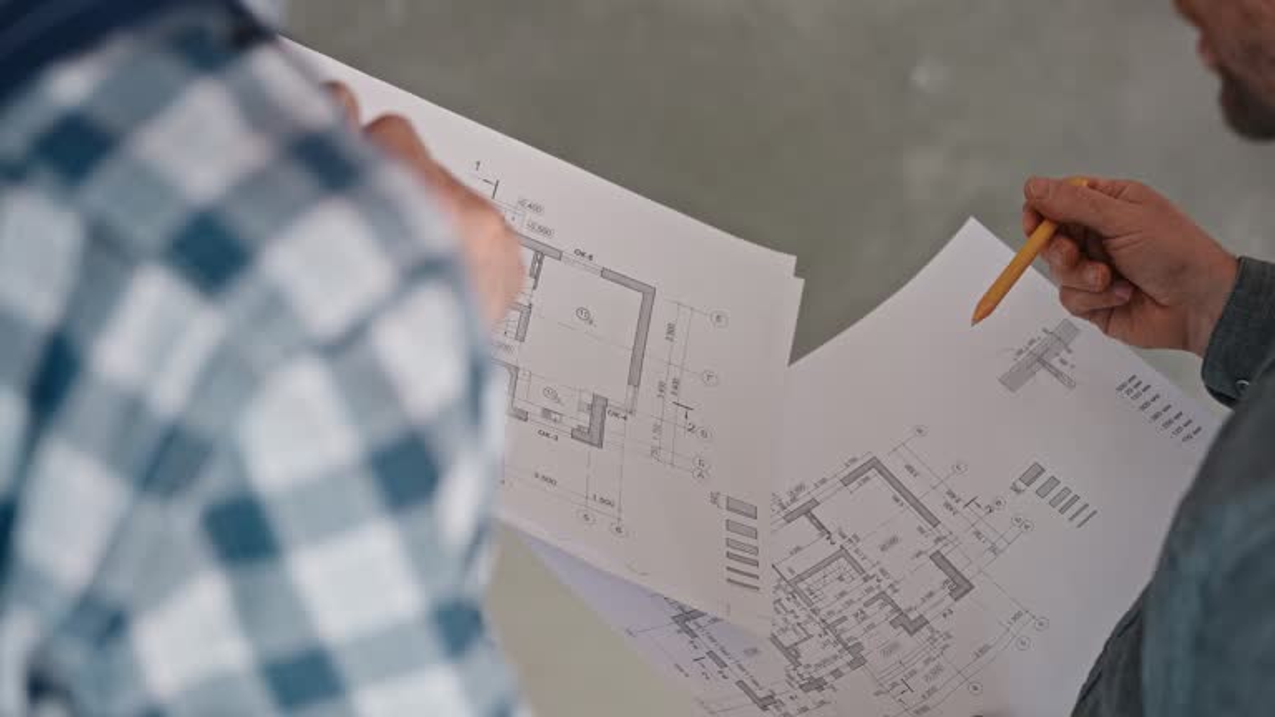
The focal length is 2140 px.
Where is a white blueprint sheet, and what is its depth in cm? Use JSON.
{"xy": [630, 365], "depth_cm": 105.3}
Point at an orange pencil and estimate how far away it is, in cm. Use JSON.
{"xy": [1018, 264], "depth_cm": 106.5}
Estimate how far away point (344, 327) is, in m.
0.660
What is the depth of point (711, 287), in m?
1.086
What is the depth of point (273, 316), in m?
0.652
